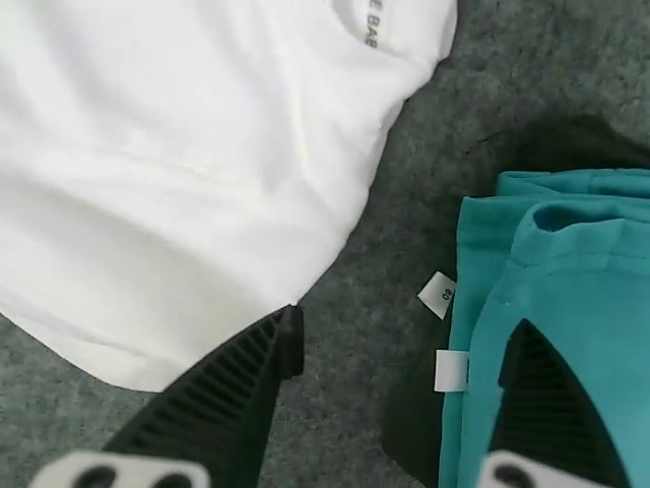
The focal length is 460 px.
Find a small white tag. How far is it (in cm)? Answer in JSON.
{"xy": [437, 294], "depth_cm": 19.1}
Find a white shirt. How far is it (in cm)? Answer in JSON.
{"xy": [193, 144], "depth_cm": 16.8}
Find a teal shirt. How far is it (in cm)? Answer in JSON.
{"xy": [554, 249], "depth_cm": 14.2}
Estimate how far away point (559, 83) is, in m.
0.180
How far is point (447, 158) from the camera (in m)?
0.181
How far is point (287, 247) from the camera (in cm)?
18.1
